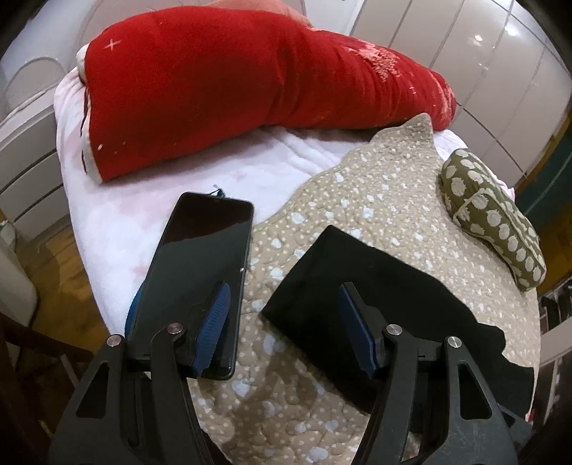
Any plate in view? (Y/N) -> N
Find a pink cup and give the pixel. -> not in this picture
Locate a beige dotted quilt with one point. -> (x=376, y=200)
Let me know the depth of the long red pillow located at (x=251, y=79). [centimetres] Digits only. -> 17.7
